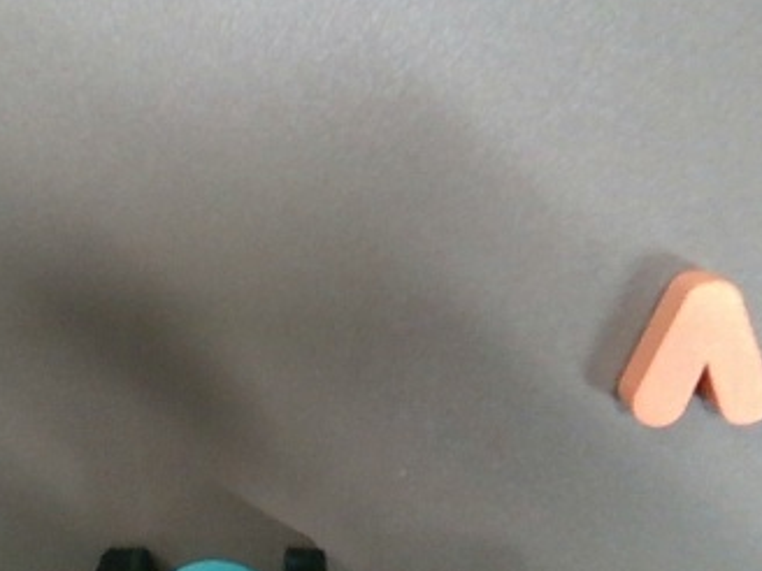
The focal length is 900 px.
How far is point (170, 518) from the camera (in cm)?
15.3
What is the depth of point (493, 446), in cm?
15.0
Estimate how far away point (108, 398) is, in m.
0.148
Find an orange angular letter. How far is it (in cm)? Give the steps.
Position in the image: (695, 347)
Edges: (638, 349), (759, 345)
Size in pixels = √((759 − 638)² + (349 − 345)²) = 121 px
Actual size ≈ 1.8 cm
Depth = focal length × actual size / size in pixels = 900 × 1.8 / 121 = 13.4 cm
